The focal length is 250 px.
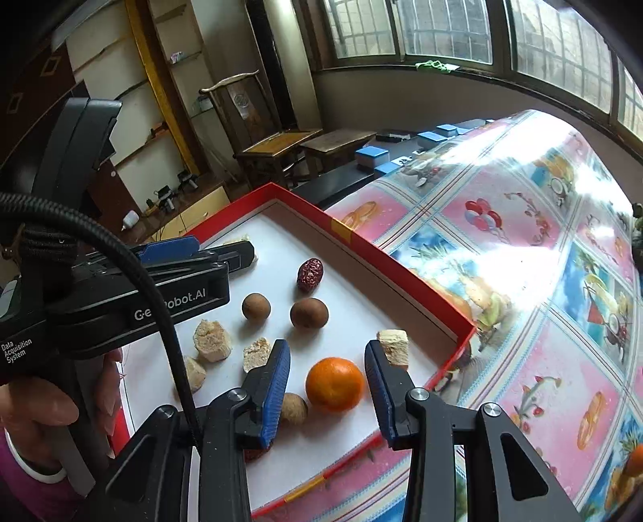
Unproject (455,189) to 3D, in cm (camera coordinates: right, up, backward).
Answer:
(14.5, 10.6, -23.0)

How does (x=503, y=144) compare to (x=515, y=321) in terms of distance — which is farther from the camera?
(x=503, y=144)

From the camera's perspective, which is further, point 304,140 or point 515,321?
point 304,140

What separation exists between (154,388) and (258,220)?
0.681 feet

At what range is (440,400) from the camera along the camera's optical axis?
0.236 ft

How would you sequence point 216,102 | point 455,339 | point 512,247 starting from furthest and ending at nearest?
point 216,102, point 512,247, point 455,339

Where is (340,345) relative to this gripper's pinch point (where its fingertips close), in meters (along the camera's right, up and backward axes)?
(0.011, -0.005, -0.037)

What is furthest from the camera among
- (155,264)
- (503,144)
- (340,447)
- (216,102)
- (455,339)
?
(216,102)

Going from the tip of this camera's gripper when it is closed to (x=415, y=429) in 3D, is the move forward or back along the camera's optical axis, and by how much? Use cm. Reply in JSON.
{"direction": "back", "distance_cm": 6.4}

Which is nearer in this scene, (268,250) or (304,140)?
(268,250)

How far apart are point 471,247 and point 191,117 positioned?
1.887 metres

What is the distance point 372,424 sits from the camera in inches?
5.19

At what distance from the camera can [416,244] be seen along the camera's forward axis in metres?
0.220

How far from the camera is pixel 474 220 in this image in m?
0.216

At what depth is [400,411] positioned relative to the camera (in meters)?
0.072

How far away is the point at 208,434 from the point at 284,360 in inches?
2.16

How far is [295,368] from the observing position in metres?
0.160

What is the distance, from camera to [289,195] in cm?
25.2

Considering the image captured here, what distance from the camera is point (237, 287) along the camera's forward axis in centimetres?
21.4

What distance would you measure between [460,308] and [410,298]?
0.045m

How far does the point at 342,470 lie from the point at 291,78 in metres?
1.880

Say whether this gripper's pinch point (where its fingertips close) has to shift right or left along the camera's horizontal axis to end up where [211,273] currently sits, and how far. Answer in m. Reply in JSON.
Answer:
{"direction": "left", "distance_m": 0.050}

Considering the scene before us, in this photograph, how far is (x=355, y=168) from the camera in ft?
1.061

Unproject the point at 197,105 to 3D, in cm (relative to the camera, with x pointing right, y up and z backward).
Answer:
(-88.1, 126.3, -122.9)

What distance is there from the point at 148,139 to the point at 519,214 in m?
2.043

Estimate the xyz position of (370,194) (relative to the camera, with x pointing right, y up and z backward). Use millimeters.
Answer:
(51, 99, -253)

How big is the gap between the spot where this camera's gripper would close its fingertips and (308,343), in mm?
43
